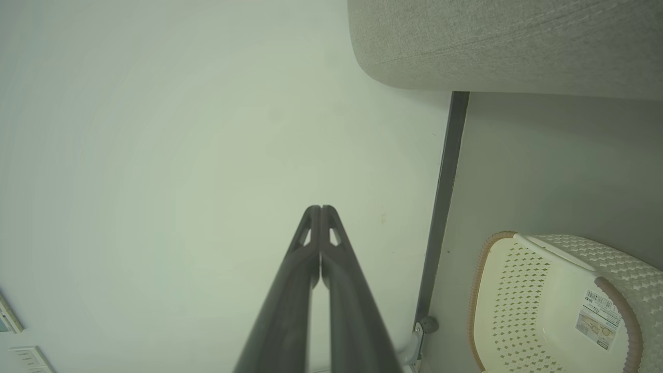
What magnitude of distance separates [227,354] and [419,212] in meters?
0.791

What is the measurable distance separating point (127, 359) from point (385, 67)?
1.080 meters

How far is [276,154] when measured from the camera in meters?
0.612

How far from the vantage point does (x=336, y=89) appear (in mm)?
576

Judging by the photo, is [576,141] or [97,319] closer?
[576,141]

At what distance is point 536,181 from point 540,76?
0.399m

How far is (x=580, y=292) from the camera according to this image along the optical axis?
422 millimetres

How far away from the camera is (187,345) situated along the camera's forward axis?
0.809 metres

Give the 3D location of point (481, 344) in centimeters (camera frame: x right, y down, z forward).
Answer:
(29.3, 27.6, 49.9)

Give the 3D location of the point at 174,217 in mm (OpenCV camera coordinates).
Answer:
(-387, 34, 628)

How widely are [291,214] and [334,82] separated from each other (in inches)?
13.35

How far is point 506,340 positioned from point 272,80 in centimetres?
71.0

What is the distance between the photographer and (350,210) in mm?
721

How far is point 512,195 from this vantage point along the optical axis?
1.810ft

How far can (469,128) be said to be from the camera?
0.657m

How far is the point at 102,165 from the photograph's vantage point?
1.778ft

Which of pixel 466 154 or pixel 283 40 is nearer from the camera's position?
pixel 283 40

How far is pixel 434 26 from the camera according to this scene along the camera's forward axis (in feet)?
0.721

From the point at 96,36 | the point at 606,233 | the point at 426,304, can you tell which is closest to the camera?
the point at 606,233

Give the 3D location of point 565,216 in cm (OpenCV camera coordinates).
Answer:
(40.9, 2.3, 44.5)

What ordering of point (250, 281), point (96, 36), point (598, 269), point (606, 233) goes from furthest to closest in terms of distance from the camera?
point (250, 281)
point (96, 36)
point (606, 233)
point (598, 269)

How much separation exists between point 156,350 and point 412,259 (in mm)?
864

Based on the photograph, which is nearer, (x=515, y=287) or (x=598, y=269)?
(x=598, y=269)
